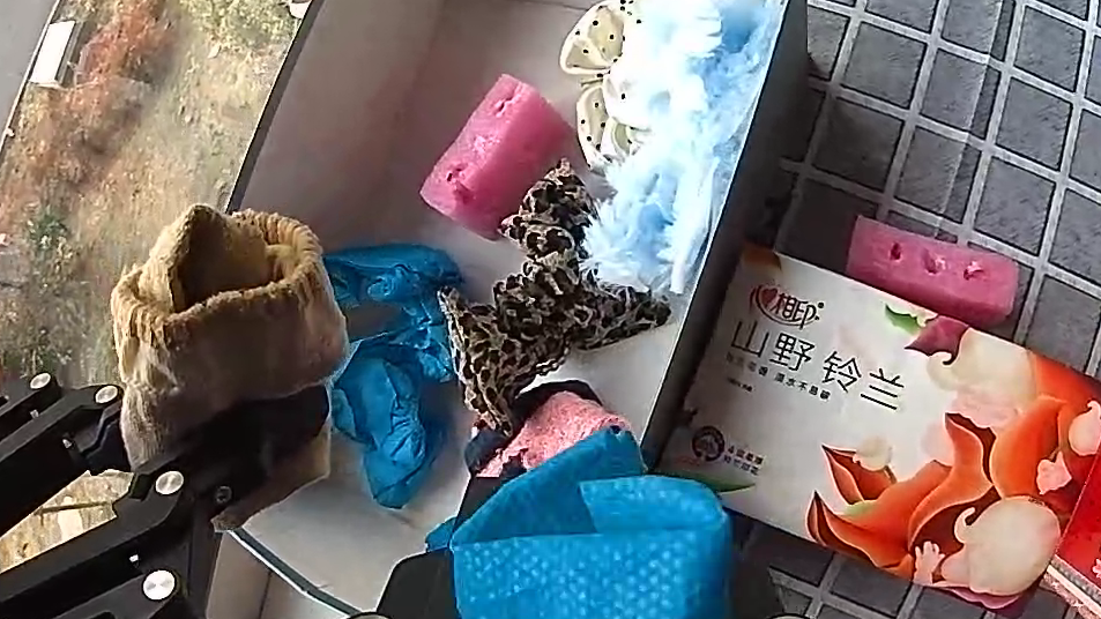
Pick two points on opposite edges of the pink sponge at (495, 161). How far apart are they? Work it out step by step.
Real span ≈ 6.9 cm
Opposite edges: (445, 217), (548, 103)
Span in the image = sqrt((548 - 445)^2 + (217 - 103)^2) = 154 px
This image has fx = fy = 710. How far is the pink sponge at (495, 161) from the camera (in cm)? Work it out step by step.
Depth = focal length * real span / span in the image = 710 * 6.9 / 154 = 31.8 cm
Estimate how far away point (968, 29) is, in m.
0.287
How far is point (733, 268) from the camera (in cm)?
25.4
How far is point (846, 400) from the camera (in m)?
0.232
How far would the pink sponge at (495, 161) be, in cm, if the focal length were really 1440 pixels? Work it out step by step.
Depth = focal length * real span / span in the image = 1440 * 6.9 / 154 = 64.5 cm
